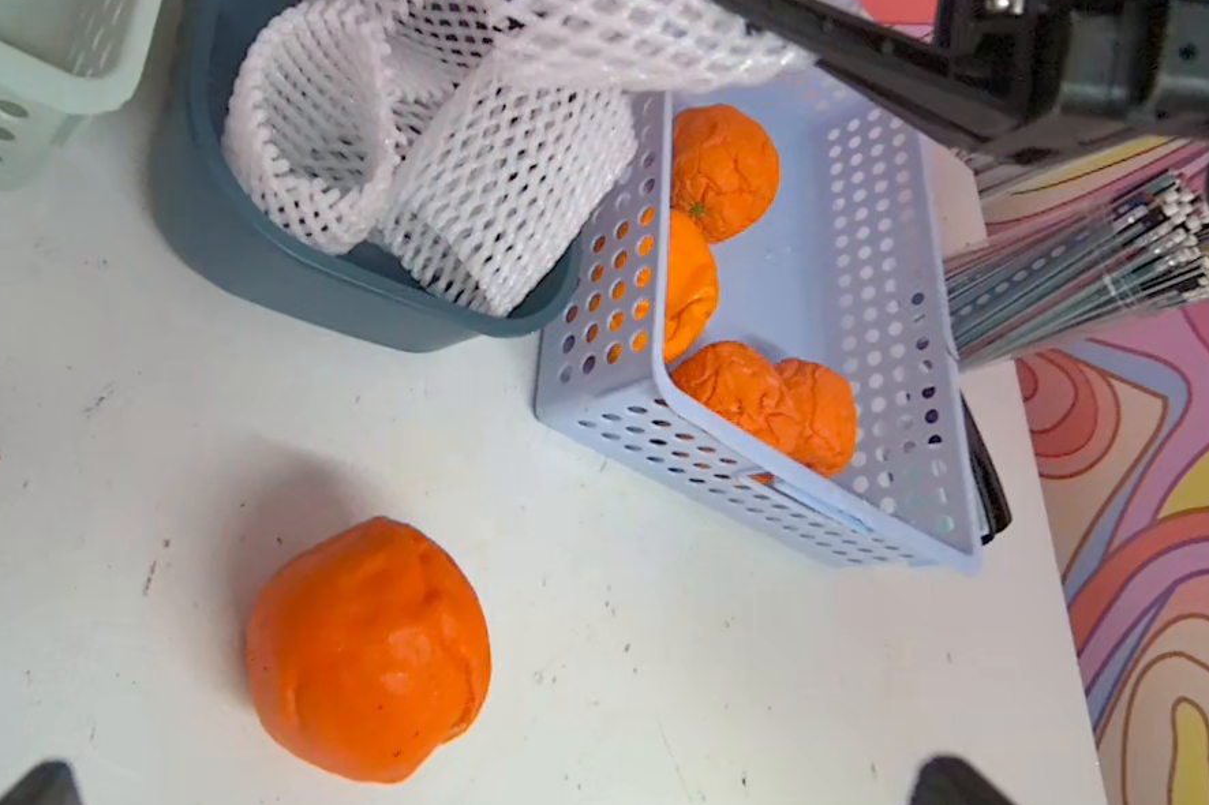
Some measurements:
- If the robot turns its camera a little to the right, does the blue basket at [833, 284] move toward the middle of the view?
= yes
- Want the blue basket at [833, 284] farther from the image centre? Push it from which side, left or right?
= left
